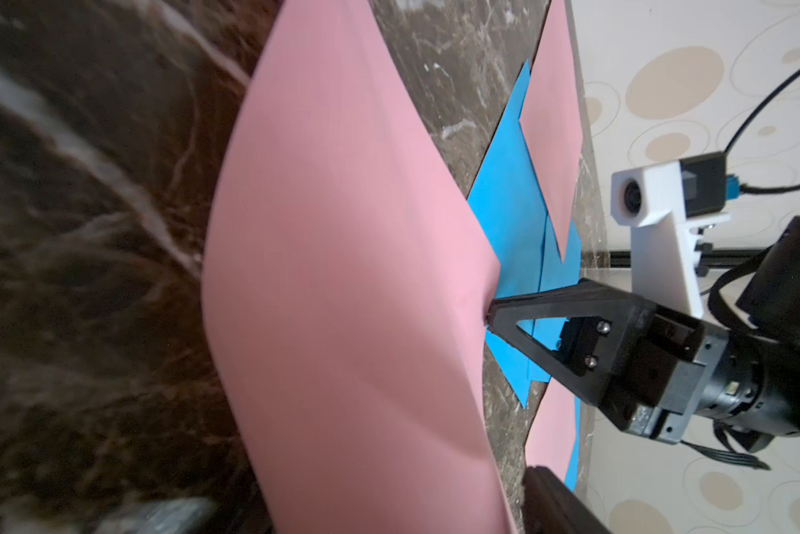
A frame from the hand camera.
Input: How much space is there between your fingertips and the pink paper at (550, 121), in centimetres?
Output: 33.7 centimetres
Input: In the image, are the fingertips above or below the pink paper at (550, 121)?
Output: below
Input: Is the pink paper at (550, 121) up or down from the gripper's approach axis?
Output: up
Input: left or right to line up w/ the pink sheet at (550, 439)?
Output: right
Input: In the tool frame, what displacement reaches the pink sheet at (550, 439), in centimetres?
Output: right by 17.0 centimetres, then down by 21.8 centimetres, then forward by 20.3 centimetres
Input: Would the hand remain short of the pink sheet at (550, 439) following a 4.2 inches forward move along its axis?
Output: yes
